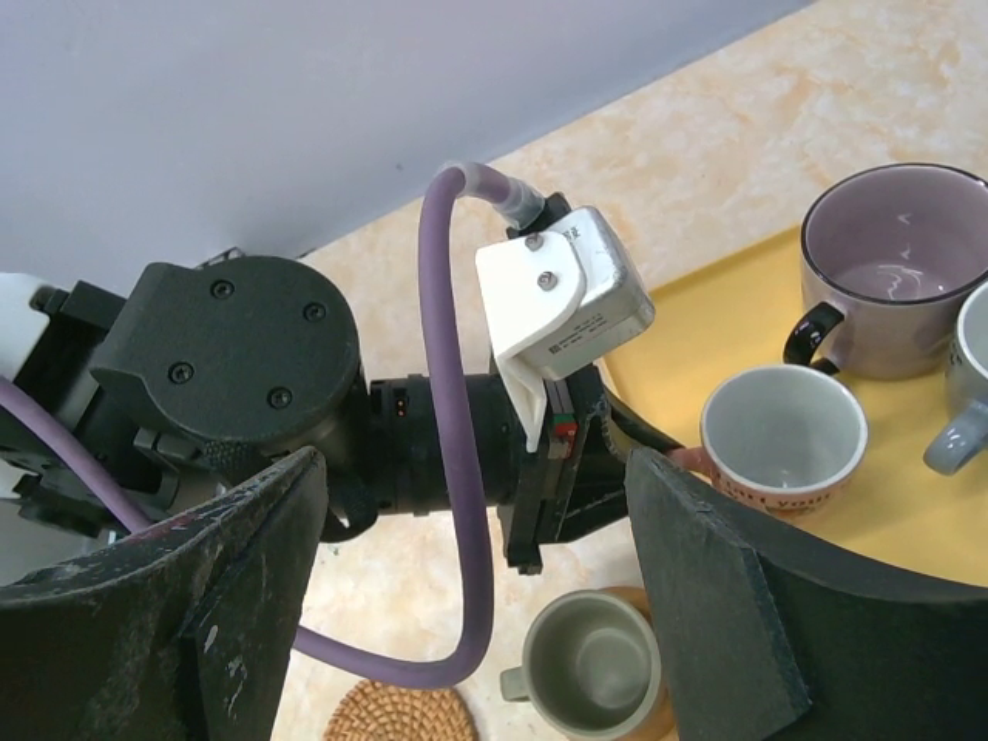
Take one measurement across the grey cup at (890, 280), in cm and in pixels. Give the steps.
True span ≈ 11.3 cm
Edge pixels: (876, 377), (907, 164)
Span in the image = √((907 - 876)² + (377 - 164)²) = 215 px
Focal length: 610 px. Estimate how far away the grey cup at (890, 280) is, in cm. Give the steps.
Distance from the camera = focal length × true span / span in the image = 610 × 11.3 / 215 = 32.1 cm
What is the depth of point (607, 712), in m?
0.312
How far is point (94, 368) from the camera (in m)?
0.159
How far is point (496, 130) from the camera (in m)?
0.632
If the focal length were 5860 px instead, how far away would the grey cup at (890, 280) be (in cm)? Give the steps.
Distance from the camera = focal length × true span / span in the image = 5860 × 11.3 / 215 = 308.0 cm
